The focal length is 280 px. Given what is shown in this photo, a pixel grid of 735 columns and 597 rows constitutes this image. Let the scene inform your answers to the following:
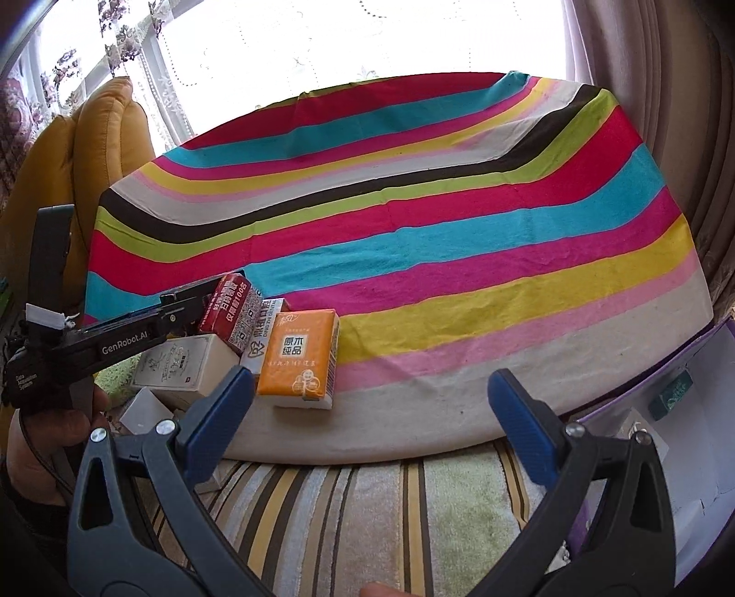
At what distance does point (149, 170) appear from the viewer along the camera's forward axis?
40.3 cm

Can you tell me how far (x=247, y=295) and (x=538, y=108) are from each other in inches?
20.97

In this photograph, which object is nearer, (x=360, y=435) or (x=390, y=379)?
(x=360, y=435)

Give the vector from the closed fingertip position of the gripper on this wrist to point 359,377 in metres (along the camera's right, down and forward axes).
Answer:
(-0.010, 0.031, 0.071)

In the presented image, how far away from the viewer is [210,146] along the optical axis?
517 mm

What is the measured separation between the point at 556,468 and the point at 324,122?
2.037 ft

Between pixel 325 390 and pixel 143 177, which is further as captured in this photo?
pixel 143 177

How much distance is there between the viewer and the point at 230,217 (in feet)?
1.43

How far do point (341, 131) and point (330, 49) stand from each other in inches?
8.40

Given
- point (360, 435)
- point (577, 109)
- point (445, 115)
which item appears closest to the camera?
point (360, 435)

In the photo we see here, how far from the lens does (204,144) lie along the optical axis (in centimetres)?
51.6

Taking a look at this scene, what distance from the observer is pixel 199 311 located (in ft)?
0.65

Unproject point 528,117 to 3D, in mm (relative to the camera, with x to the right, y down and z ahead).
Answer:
(267, -286, 364)

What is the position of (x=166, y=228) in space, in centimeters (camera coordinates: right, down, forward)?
(-37.2, -10.3, 40.4)

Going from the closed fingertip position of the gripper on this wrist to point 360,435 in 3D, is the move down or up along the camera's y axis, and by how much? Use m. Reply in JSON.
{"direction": "down", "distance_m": 0.063}

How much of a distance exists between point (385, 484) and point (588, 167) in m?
0.44

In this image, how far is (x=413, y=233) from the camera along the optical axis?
302 mm

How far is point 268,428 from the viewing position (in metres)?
0.18

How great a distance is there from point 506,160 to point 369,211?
0.25 metres

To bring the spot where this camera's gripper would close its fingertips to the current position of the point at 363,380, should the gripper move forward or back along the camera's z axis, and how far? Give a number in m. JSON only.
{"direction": "forward", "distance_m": 0.069}

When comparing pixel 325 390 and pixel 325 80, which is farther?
pixel 325 80

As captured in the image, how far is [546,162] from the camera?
341 millimetres

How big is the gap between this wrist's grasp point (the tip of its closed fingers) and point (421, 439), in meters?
0.08

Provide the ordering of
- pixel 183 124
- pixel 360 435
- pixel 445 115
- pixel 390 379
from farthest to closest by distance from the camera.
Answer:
pixel 183 124, pixel 445 115, pixel 390 379, pixel 360 435

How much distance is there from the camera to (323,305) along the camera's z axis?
0.834 ft

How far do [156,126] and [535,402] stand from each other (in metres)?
0.90

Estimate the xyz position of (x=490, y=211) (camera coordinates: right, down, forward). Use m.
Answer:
(0.142, -0.089, 0.309)
